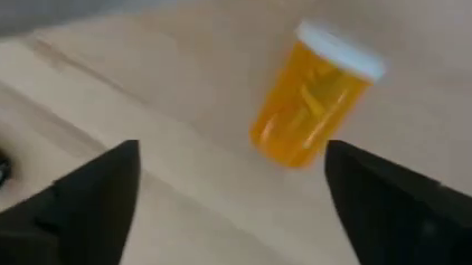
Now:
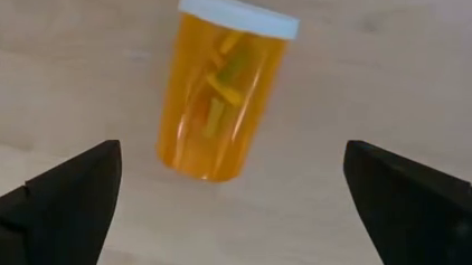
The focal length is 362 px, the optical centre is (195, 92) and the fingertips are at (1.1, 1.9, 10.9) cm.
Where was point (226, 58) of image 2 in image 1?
[319, 80]
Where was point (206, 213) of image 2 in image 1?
[272, 187]
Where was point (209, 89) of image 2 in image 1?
[300, 98]
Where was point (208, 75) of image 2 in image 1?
[303, 88]
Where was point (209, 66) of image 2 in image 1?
[306, 82]
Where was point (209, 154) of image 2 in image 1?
[287, 146]
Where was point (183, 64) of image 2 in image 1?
[290, 75]
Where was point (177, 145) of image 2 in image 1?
[264, 133]
